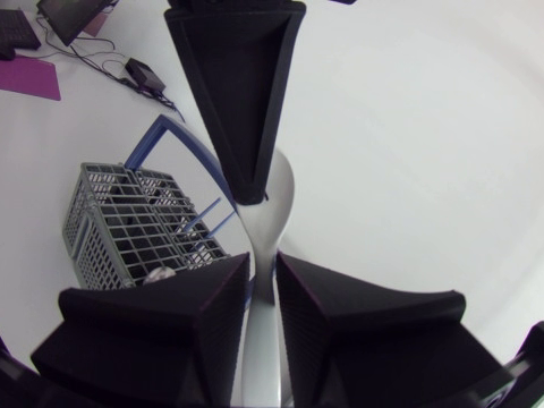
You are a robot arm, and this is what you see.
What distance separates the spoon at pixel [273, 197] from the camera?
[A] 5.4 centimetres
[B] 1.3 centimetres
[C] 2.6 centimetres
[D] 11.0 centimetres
D
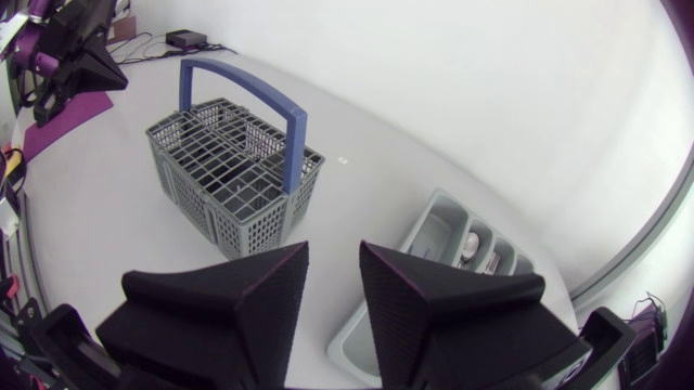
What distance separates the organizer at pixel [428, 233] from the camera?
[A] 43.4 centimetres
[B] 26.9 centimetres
A
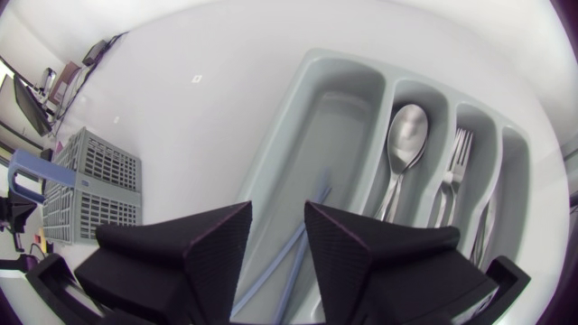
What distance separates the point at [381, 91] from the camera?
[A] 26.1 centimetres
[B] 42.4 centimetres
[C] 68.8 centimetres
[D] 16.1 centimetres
D
